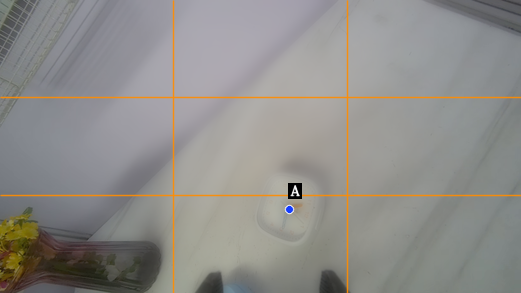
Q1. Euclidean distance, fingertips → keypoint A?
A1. My estimate: 211 millimeters.

